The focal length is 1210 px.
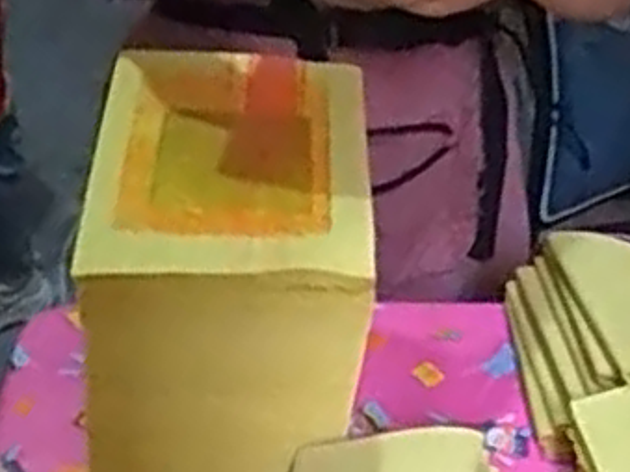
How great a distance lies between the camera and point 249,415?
2.346 ft

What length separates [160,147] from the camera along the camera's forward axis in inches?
29.41

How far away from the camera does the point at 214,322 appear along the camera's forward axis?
2.235 ft

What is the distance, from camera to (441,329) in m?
0.91

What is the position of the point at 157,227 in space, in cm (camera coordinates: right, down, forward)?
(-8.6, -0.4, 67.8)

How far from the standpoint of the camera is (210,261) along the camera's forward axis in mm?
655

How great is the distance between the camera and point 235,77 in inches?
31.99

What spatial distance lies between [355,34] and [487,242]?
225mm

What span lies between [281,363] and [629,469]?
224mm

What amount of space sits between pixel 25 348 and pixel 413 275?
39.9 centimetres

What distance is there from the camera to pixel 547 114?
1346mm

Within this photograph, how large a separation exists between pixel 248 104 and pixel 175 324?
0.578 feet

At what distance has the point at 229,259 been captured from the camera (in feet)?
2.15

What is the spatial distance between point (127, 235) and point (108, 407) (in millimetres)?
117

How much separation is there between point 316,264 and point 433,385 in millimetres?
260

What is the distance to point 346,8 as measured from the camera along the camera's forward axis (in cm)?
100.1

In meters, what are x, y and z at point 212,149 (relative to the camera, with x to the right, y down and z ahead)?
(-0.062, -0.052, 0.758)

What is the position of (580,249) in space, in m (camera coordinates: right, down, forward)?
(0.192, 0.010, 0.864)
